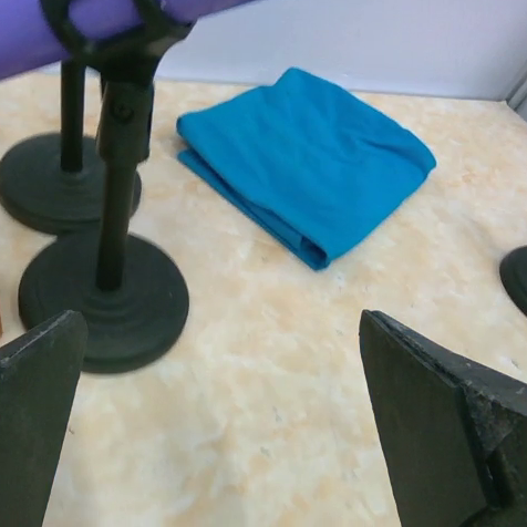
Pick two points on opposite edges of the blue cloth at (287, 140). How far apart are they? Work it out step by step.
Actual size ≈ 19.6 cm
Edges: (235, 98), (385, 219)
Apparent size = √((385 - 235)² + (219 - 98)²) = 193 px
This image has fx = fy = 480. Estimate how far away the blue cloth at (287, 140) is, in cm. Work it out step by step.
Depth = focal length · actual size / apparent size = 480 · 19.6 / 193 = 48.7 cm
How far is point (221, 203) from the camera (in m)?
0.428
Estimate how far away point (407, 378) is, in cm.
11.3
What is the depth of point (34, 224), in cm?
34.8
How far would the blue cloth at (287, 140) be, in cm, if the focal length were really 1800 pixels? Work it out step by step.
Depth = focal length · actual size / apparent size = 1800 · 19.6 / 193 = 182.8 cm
